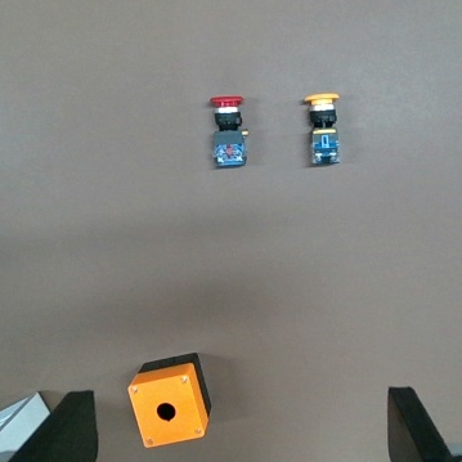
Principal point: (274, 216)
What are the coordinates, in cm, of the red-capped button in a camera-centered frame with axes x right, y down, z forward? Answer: (-5.5, -12.9, 54.8)
